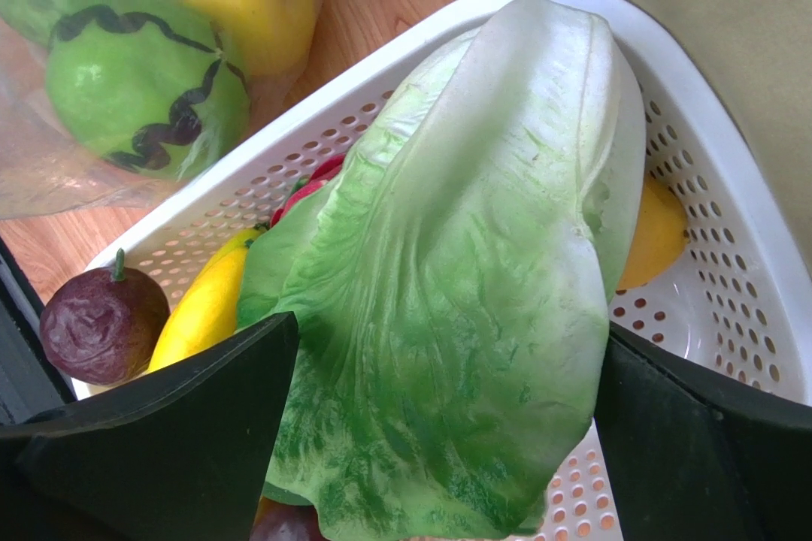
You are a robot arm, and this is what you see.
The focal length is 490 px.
The separation between the fingertips and the lettuce at x=459, y=282 measures 0.03 metres.
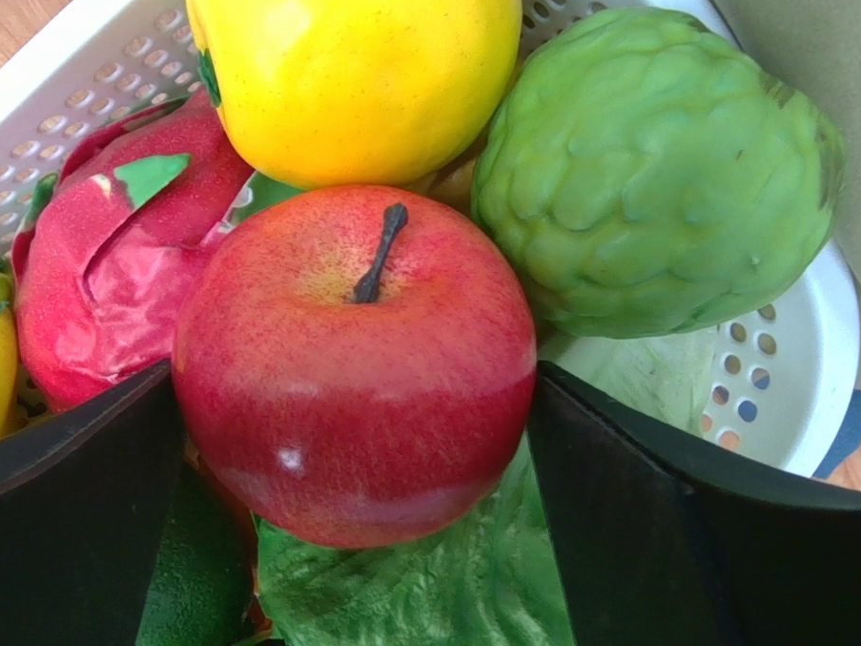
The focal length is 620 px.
The separation between the fingertips and the apple at x=356, y=361 measures 0.05 metres.
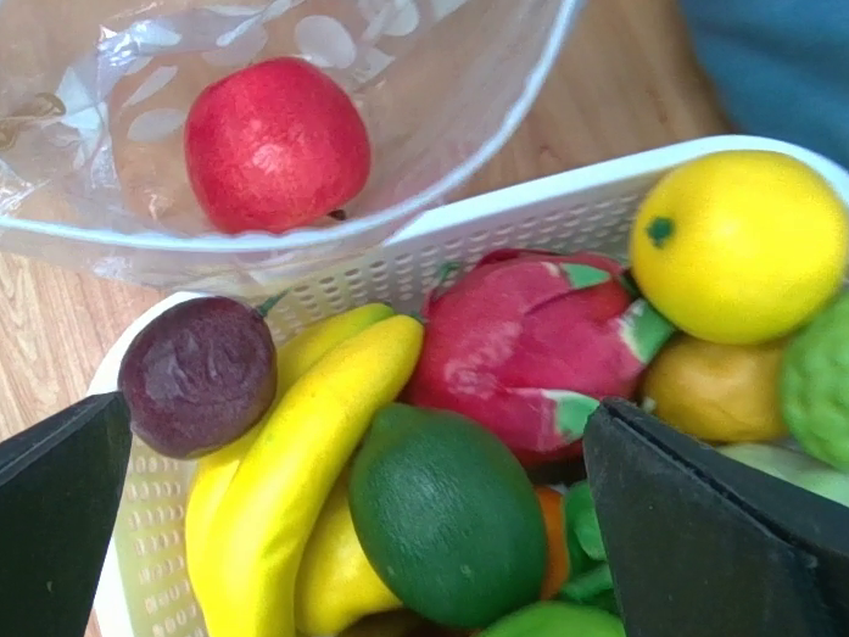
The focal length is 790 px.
The separation between the fingertips and the smooth green fruit at x=447, y=510 measures 0.13 metres.
